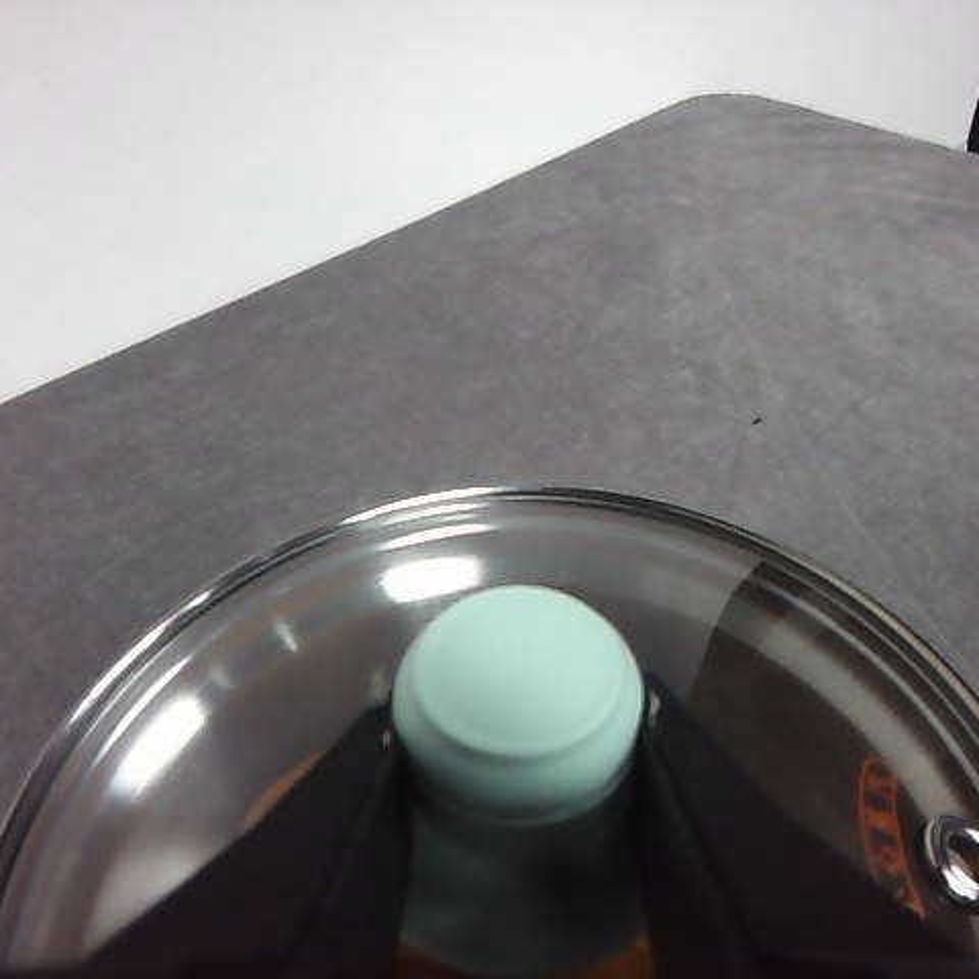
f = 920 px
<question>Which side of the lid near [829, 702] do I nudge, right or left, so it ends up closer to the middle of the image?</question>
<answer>Right</answer>
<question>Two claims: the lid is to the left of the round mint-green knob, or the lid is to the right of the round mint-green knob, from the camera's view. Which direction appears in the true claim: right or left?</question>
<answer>Right</answer>
